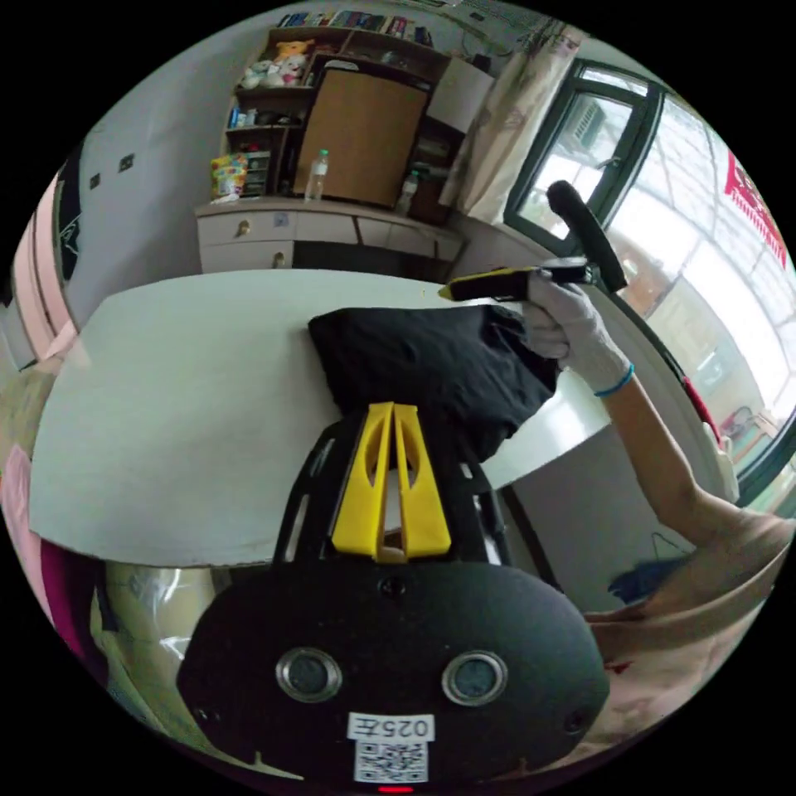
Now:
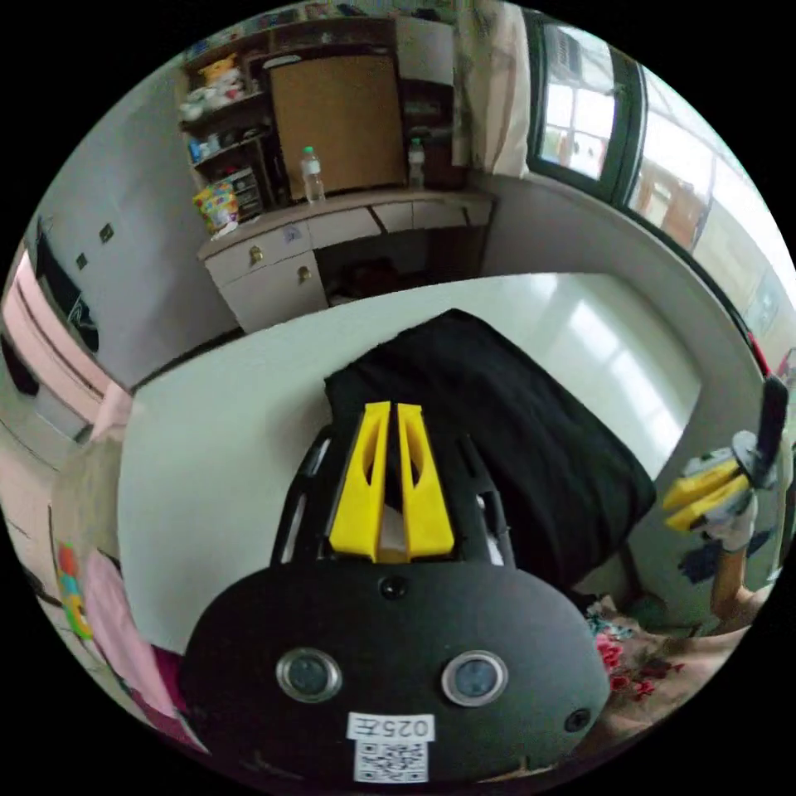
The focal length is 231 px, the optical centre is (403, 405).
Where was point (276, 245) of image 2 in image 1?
[264, 225]
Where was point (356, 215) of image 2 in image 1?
[341, 221]
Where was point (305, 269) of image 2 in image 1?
[281, 256]
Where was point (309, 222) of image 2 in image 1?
[299, 215]
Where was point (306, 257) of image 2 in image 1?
[285, 245]
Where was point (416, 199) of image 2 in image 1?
[397, 222]
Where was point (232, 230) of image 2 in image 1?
[232, 200]
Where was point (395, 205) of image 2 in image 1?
[377, 222]
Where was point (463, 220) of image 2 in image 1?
[431, 252]
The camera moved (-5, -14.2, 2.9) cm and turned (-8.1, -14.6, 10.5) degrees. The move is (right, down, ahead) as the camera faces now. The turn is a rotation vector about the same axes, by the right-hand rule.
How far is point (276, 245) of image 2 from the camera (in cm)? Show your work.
In image 1: (264, 225)
Lens distortion: too large to triangulate
Estimated depth ~ 83.4 cm
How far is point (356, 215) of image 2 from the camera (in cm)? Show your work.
In image 1: (341, 221)
Lens distortion: too large to triangulate
Estimated depth ~ 88.1 cm
